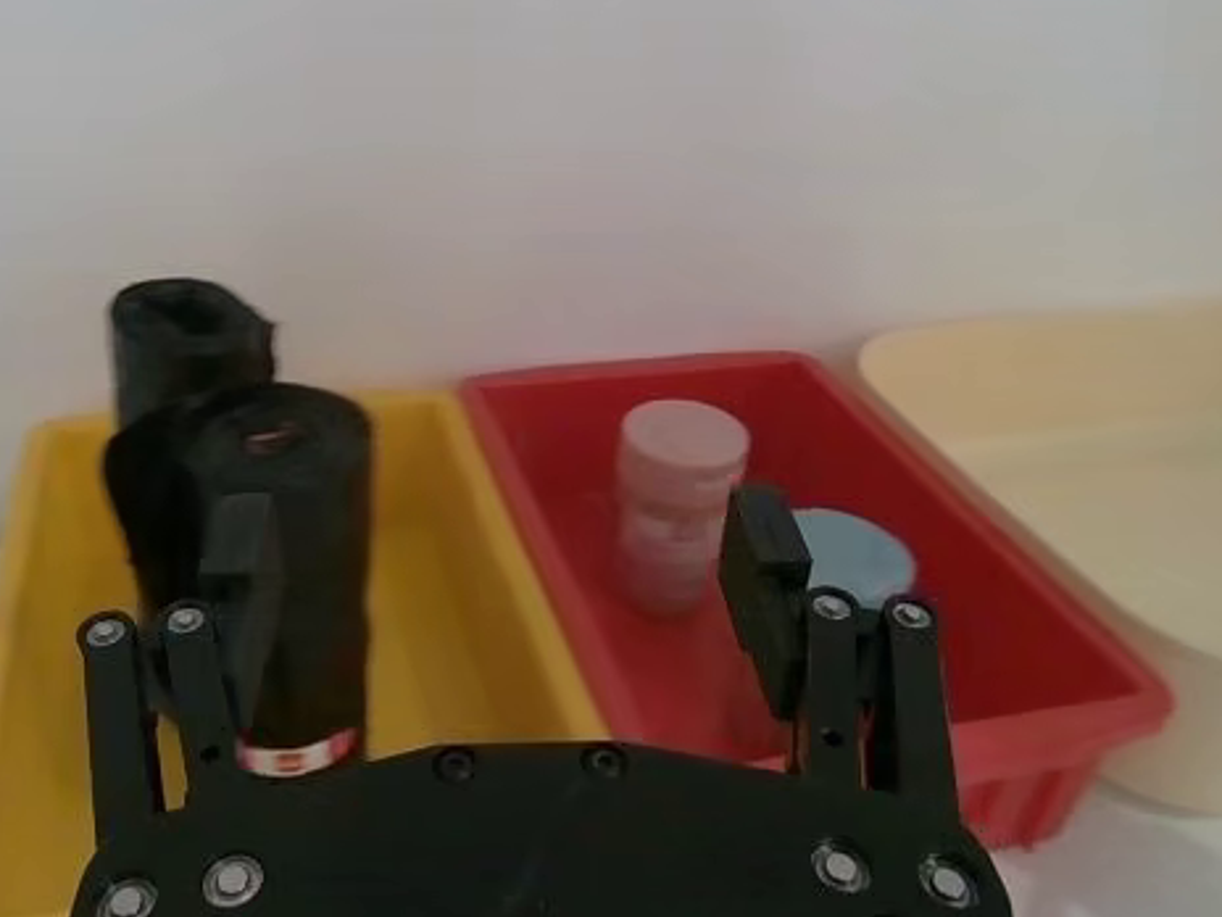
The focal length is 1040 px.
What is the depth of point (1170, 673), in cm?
35.9
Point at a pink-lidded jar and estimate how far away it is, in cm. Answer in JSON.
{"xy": [680, 465], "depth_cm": 43.6}
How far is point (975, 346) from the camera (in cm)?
55.1
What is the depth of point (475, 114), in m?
0.415
